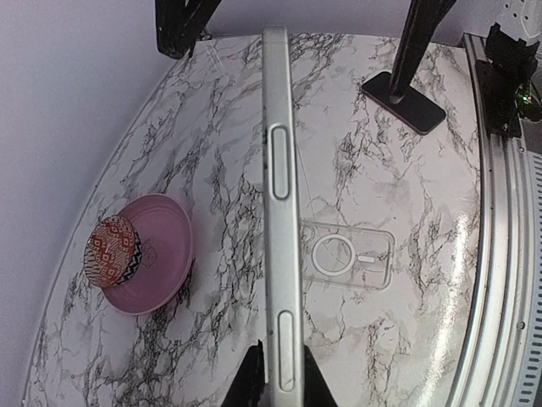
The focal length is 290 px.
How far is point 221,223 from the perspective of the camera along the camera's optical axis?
42.1 cm

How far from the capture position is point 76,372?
0.371m

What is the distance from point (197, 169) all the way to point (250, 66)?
0.272m

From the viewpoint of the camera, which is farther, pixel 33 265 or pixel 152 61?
pixel 152 61

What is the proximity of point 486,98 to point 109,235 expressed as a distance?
69.9cm

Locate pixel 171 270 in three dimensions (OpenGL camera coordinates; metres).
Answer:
(-0.157, -0.091, -0.403)

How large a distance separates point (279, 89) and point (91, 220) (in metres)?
0.579

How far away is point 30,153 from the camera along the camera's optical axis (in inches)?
15.89

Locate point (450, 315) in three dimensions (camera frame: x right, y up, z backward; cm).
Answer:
(21.1, -12.8, -28.5)

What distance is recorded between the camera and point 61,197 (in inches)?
19.24

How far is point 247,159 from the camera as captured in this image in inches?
18.06

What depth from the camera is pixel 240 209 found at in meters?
0.423

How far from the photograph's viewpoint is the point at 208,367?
33.3 cm

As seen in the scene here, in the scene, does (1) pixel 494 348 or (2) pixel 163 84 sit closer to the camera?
(1) pixel 494 348

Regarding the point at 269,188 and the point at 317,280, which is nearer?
the point at 269,188

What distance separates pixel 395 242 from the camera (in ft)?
1.125

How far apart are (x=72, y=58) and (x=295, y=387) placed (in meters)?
0.663
